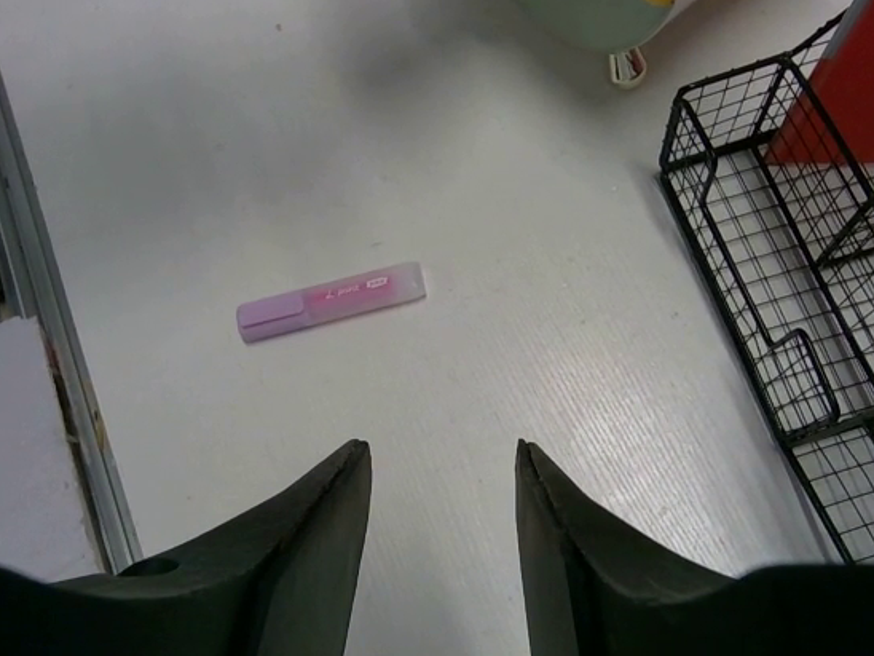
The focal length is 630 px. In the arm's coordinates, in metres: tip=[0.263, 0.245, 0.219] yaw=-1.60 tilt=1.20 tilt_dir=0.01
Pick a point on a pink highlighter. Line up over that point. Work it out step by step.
Pink highlighter: at (391, 286)
Spot straight below the gripper: (494, 531)
Offset right in the image ≈ -0.060 m
Offset up in the image ≈ 0.142 m
Image right, in the arm's axes = (cos(yaw), sin(yaw)) = (cos(-1.60), sin(-1.60)) = (-0.029, -1.000)
Image up, in the arm's axes = (-sin(yaw), cos(yaw)) = (1.000, -0.029)
Move = offset right · image right + offset up · image up = -0.060 · (-0.029, -1.000) + 0.142 · (1.000, -0.029) = (0.144, 0.056) m
Target = tip + move = (0.263, 0.245) + (0.144, 0.056) = (0.407, 0.301) m
Length of the move = √(0.144² + 0.056²) = 0.155 m
Lined up already (within 0.02 m)? 0.155 ≥ 0.02, so no
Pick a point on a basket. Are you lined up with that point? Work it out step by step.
Basket: at (838, 262)
Spot straight below the gripper: (494, 531)
Offset right in the image ≈ 0.201 m
Offset up in the image ≈ 0.149 m
Image right, in the arm's axes = (cos(yaw), sin(yaw)) = (cos(-1.60), sin(-1.60)) = (-0.029, -1.000)
Image up, in the arm's axes = (-sin(yaw), cos(yaw)) = (1.000, -0.029)
Move = offset right · image right + offset up · image up = 0.201 · (-0.029, -1.000) + 0.149 · (1.000, -0.029) = (0.143, -0.205) m
Target = tip + move = (0.263, 0.245) + (0.143, -0.205) = (0.406, 0.040) m
Length of the move = √(0.143² + (-0.205)²) = 0.250 m
Lined up (within 0.02 m)? 0.250 ≥ 0.02, so no
